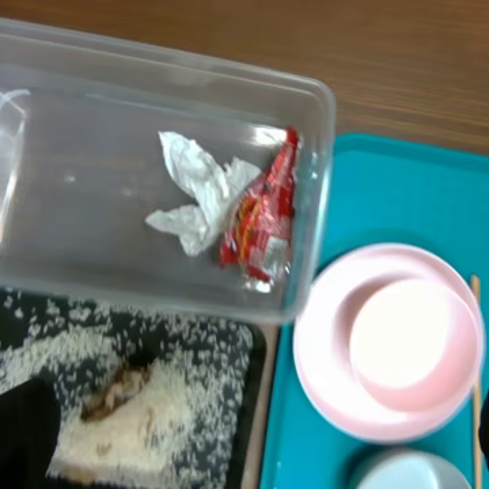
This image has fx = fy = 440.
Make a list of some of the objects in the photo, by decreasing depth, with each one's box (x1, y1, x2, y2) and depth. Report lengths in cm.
pink bowl: [293, 244, 485, 443], 41.7 cm
pink bowl: [349, 278, 479, 412], 40.7 cm
crumpled white tissue: [145, 132, 261, 257], 39.6 cm
red snack wrapper: [220, 128, 299, 283], 37.8 cm

